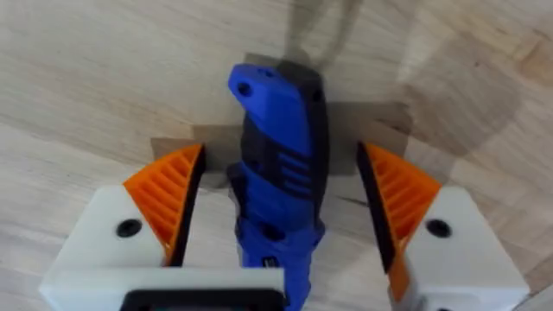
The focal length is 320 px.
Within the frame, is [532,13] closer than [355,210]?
Yes

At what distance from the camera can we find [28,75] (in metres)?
0.17

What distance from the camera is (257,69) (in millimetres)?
178

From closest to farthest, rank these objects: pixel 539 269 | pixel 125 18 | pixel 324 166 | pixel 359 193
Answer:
pixel 125 18, pixel 324 166, pixel 359 193, pixel 539 269

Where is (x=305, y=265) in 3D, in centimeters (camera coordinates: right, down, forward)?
(1.6, 7.4, 20.3)

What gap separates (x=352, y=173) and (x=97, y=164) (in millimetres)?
160

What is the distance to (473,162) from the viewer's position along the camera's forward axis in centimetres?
20.8

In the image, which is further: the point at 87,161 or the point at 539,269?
the point at 539,269

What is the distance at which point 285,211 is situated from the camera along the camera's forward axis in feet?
0.61

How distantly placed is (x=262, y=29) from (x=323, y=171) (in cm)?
8.5

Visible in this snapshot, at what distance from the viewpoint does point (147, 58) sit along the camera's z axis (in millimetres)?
166

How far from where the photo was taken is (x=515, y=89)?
18.5 cm

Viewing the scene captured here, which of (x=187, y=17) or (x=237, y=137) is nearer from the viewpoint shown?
(x=187, y=17)

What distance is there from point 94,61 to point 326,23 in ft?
0.40

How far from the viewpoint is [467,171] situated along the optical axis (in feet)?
0.69

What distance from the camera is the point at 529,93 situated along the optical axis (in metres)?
0.19

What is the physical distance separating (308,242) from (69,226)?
0.16 metres

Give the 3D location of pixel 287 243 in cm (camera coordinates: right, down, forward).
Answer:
(0.4, 5.6, 19.1)

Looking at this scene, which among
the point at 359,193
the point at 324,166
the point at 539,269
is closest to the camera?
the point at 324,166

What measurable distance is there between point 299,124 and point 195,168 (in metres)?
0.07

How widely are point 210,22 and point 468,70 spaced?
14.4cm

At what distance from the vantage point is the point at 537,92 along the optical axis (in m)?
0.19

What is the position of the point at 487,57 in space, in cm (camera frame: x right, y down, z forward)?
(11.5, -5.2, 17.5)
